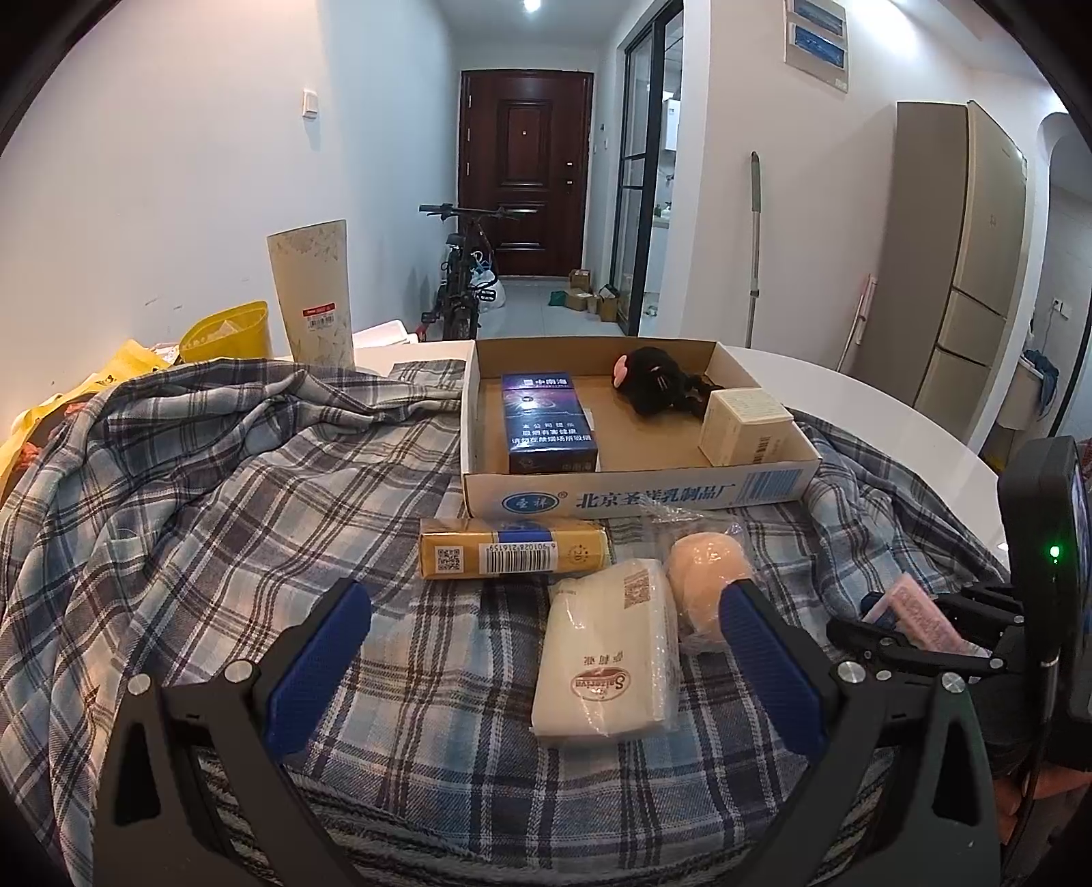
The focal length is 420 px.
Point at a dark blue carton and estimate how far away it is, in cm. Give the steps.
Position in the image: (551, 439)
Edge pixels: (505, 425), (587, 422)
Apparent size = sqrt((587 - 505)**2 + (425 - 422)**2) = 82 px
Actual size ~ 5.0 cm
Distance = focal length * actual size / apparent size = 420 * 5.0 / 82 = 25.6 cm
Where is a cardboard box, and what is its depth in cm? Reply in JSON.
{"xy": [744, 429], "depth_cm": 25.9}
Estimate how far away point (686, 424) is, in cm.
33.7
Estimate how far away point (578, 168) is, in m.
3.230
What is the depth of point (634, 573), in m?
0.172
